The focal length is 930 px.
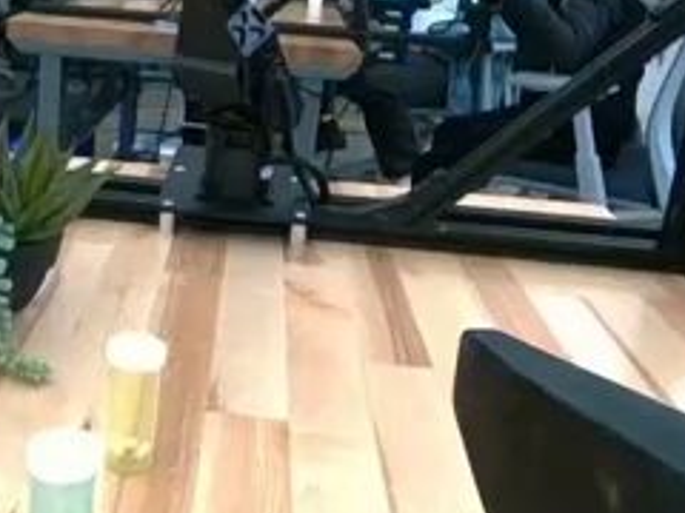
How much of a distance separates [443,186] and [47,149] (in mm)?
358

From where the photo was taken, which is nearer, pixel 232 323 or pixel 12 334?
pixel 12 334

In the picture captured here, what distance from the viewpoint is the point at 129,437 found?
42.7 centimetres

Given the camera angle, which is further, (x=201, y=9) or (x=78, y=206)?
(x=201, y=9)

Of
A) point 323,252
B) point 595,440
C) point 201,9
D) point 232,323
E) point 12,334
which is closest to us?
point 595,440

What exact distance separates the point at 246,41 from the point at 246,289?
19.5 cm

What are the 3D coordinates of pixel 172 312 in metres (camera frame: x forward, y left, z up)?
(0.602, 0.112, -0.037)

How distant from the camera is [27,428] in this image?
17.55 inches

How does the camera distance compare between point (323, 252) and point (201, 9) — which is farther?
point (323, 252)

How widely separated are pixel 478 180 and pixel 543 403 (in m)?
0.700

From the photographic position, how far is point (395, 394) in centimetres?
54.5

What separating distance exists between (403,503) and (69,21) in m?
1.795

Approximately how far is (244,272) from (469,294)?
16.4 centimetres

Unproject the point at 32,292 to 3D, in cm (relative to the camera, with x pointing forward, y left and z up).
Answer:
(56.1, 19.5, -2.3)

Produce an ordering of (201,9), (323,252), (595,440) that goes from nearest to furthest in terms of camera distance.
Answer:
1. (595,440)
2. (201,9)
3. (323,252)

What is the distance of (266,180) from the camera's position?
0.776 metres

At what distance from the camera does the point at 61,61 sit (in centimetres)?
197.8

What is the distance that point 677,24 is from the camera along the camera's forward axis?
750 millimetres

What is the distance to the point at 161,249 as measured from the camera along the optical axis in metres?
0.705

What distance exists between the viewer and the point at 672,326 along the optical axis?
70.9 cm

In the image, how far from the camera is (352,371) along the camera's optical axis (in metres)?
0.563

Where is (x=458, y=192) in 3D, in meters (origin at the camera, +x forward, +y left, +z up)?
(0.790, -0.090, 0.053)

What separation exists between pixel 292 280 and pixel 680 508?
615 mm
